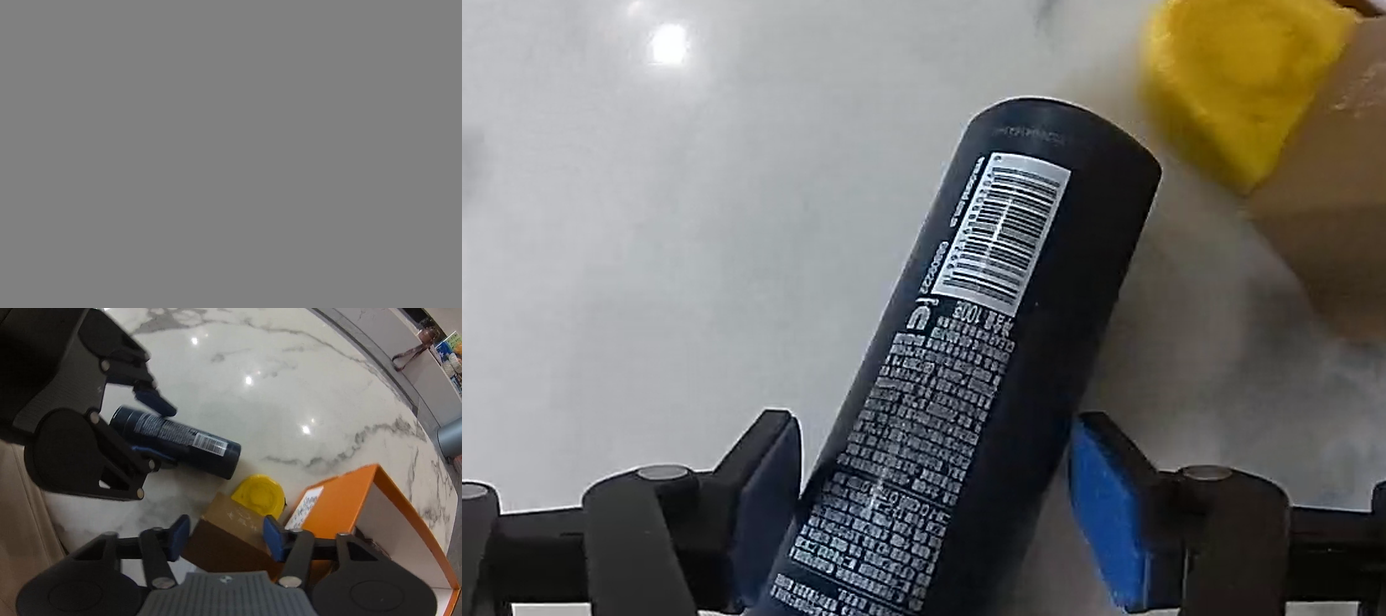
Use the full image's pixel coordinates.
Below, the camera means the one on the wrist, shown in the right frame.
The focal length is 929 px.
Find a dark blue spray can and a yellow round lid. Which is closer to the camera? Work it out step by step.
Dark blue spray can: at (978, 332), depth ~ 14.8 cm
Yellow round lid: at (1238, 85), depth ~ 19.4 cm
Compare the depths: 14.8 < 19.4
Answer: dark blue spray can
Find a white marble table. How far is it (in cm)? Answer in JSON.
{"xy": [570, 10], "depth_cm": 23.7}
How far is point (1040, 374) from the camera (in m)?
0.148
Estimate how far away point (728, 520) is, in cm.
10.7
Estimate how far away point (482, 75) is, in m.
0.229
